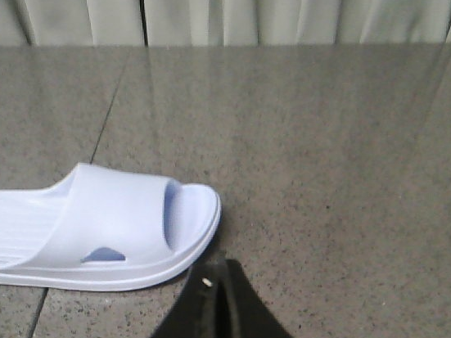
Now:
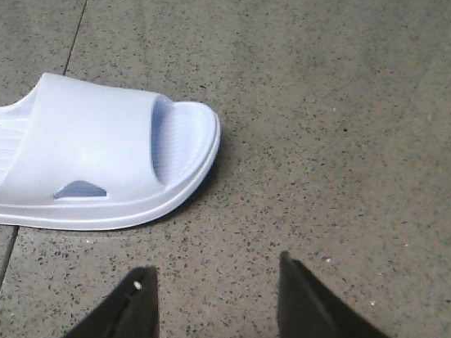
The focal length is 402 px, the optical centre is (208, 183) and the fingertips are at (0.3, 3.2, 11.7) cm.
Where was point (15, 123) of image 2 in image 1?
[50, 202]
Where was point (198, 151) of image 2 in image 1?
[202, 224]
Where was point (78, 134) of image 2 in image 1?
[105, 210]
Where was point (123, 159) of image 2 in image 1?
[140, 229]
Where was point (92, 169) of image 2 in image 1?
[115, 238]
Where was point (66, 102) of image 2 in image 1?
[97, 185]
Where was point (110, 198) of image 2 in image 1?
[127, 262]
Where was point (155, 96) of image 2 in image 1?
[168, 180]
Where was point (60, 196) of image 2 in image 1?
[86, 260]
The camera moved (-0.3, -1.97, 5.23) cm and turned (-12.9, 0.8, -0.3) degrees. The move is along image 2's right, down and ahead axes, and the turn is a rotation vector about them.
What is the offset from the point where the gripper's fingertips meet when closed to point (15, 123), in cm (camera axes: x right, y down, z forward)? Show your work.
Match in image 1: (50, 202)
Lens distortion: small
With the camera's turn undone = (50, 202) rotated by (12.9, -0.8, 0.3) degrees = (41, 110)
Disparity in x = 41 - 15 = 26 px
Pixels from centre = 41 - 208 = -167 px
Depth = (focal length * move right - pixels from centre * move ahead) / disparity = (402 * (-0.3) - (-167) * 5.23) / 26 = (-120.6 - (-873.41)) / 26 = 752.81 / 26 = 29.0 cm
Right of the camera = (x - centre x) * depth / focal length = (15 - 208) * 29.0 / 402 = -13.9 cm
Down from the camera = (y - centre y) * depth / focal length = (123 - 183) * 29.0 / 402 = -4.3 cm
Offset = (right, down, depth) - fingertips = (-13.9, -4.3, 29.0) - (0.3, 3.2, 11.7) = (-14.2, -7.5, 17.3) cm
Between the fingers? no
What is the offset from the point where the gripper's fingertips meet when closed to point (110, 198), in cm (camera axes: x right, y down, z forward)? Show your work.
Match in image 1: (127, 262)
Lens distortion: small
With the camera's turn undone = (127, 262) rotated by (12.9, -0.8, 0.3) degrees = (122, 170)
Disparity in y = 170 - 198 = -28 px
Pixels from centre = 170 - 183 = -13 px
Depth = (focal length * move down - pixels from centre * move ahead) / disparity = (402 * (-1.97) - (-13) * 5.23) / (-28) = (-791.94 - (-67.99)) / (-28) = -723.95 / (-28) = 25.9 cm
Right of the camera = (x - centre x) * depth / focal length = (110 - 208) * 25.9 / 402 = -6.3 cm
Down from the camera = (y - centre y) * depth / focal length = (198 - 183) * 25.9 / 402 = 1.0 cm
Offset = (right, down, depth) - fingertips = (-6.3, 1.0, 25.9) - (0.3, 3.2, 11.7) = (-6.6, -2.2, 14.2) cm
Between the fingers? no
